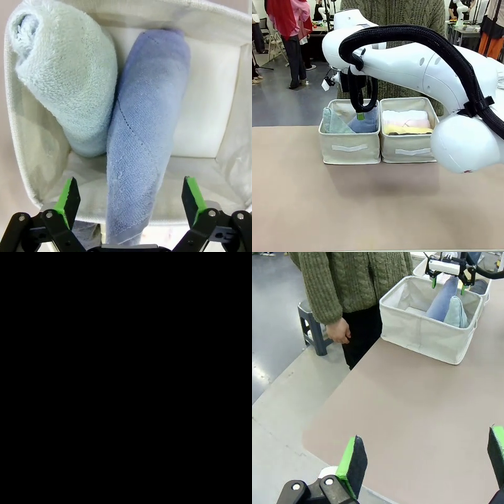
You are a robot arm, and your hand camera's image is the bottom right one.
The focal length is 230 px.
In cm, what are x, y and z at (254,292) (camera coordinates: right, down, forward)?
(-179.0, -118.8, 278.7)

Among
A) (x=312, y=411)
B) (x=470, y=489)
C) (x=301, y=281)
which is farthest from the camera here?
(x=301, y=281)

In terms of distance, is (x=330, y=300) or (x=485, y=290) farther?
(x=485, y=290)

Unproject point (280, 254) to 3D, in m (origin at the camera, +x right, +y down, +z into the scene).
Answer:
(-1.896, -2.277, 3.609)

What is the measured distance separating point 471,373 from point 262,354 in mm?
1975

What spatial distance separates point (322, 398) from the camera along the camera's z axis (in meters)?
1.68

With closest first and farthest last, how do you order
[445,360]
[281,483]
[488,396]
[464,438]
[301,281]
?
[464,438]
[488,396]
[445,360]
[281,483]
[301,281]

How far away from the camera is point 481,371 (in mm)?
648

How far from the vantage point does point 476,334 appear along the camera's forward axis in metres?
0.75

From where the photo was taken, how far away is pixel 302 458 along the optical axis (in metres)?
1.40

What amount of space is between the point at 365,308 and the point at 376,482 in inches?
24.54

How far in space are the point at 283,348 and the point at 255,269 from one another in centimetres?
241.4

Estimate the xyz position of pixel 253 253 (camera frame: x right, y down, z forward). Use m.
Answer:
(-2.860, -2.707, 4.003)

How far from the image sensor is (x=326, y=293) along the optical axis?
0.69m

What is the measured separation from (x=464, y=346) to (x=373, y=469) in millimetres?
424

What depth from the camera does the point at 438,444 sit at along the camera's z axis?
0.52 meters

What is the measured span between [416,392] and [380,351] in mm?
185

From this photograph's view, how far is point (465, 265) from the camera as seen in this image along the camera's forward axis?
50.9 centimetres

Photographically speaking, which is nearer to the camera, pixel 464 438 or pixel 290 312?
pixel 464 438

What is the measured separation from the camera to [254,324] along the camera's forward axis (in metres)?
2.33

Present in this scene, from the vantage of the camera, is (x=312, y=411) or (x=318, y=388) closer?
(x=312, y=411)

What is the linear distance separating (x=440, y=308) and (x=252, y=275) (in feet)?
12.32

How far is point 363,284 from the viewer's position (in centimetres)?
75.6
